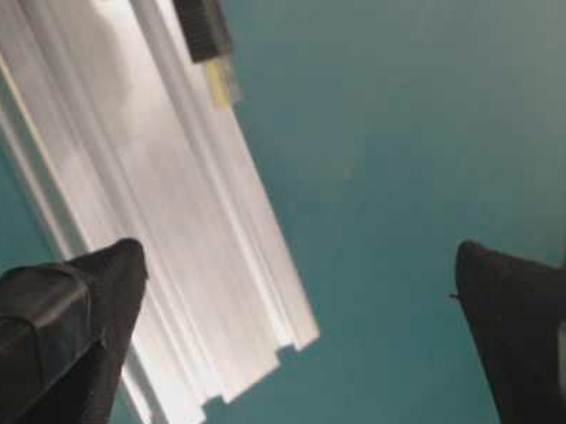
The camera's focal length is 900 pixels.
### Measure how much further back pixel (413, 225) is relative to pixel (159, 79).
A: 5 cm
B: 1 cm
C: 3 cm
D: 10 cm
D

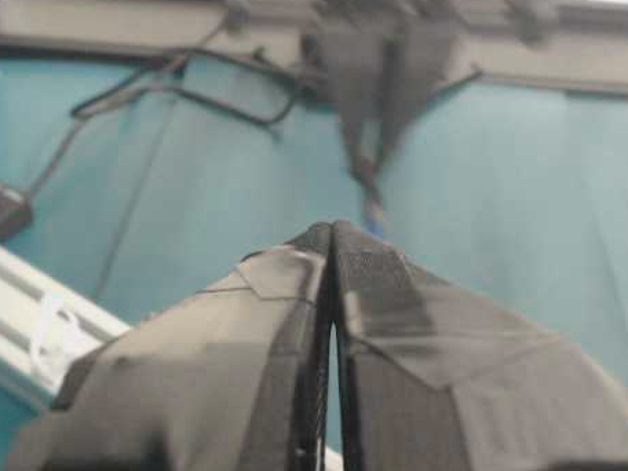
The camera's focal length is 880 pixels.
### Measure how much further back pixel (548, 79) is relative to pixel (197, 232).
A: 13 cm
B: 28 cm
A

